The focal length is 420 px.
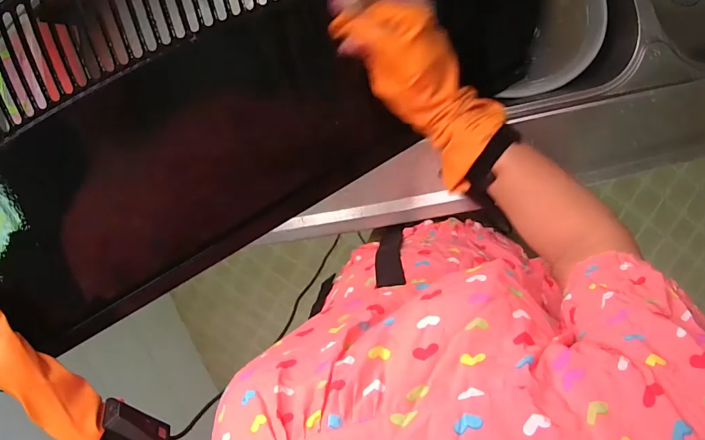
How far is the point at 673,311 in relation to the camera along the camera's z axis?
0.220m

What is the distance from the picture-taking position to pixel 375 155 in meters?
0.493

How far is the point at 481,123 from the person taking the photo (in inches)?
15.42

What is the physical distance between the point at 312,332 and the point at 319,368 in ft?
0.206

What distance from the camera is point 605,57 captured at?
18.87 inches

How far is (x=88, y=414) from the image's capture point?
295mm

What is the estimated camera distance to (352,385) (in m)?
0.245

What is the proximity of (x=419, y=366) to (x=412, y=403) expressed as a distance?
2.7 centimetres

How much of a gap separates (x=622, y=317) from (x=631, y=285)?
0.132 ft

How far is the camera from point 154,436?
0.326 m

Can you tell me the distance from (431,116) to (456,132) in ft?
0.102

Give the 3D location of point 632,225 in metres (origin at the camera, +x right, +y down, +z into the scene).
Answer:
(0.935, 0.051, 1.191)

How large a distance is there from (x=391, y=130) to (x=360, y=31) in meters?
0.150

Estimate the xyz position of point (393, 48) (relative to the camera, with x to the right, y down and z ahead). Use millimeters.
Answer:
(37, -158, 363)

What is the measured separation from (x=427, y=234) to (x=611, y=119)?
0.288m

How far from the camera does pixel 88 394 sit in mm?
308

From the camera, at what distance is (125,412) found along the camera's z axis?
31.5 centimetres

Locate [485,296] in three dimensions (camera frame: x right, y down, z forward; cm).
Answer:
(9.0, 5.4, 27.7)
